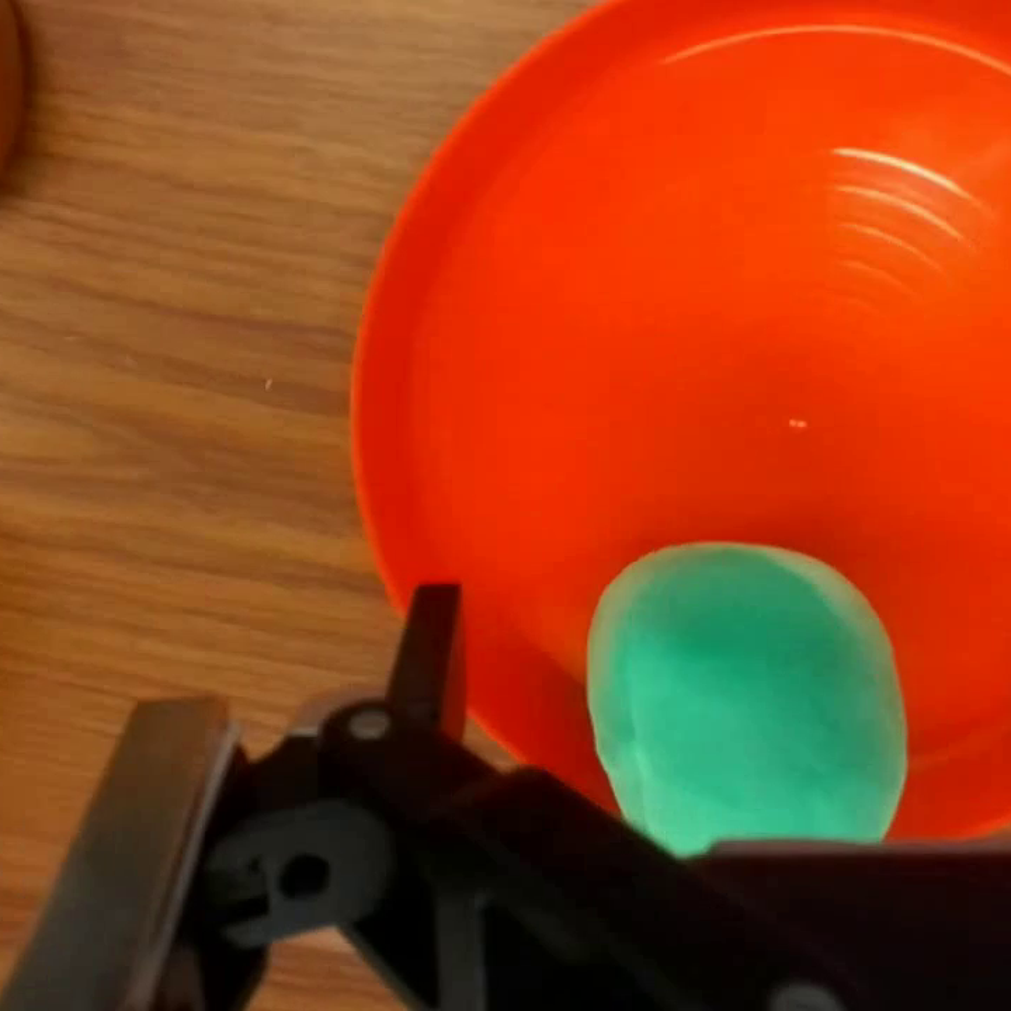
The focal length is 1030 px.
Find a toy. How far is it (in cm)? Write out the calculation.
Position in the image: (747, 702)
Edge pixels: (589, 707), (896, 685)
Apparent size = √((896 − 589)² + (707 − 685)²) = 308 px
Actual size ≈ 5.7 cm
Depth = focal length × actual size ÷ apparent size = 1030 × 5.7 ÷ 308 = 19.1 cm
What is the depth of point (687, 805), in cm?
17.9
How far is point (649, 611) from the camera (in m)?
0.195
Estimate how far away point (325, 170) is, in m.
0.224
